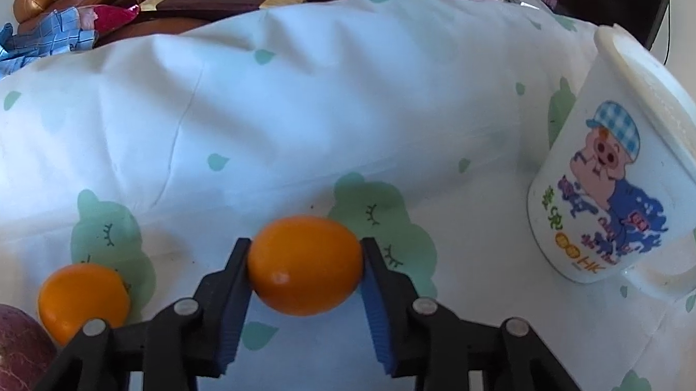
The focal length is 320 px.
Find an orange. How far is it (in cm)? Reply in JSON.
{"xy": [304, 260], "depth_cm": 9.4}
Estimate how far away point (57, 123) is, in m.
0.117
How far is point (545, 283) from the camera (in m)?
0.114
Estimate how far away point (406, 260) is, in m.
0.127
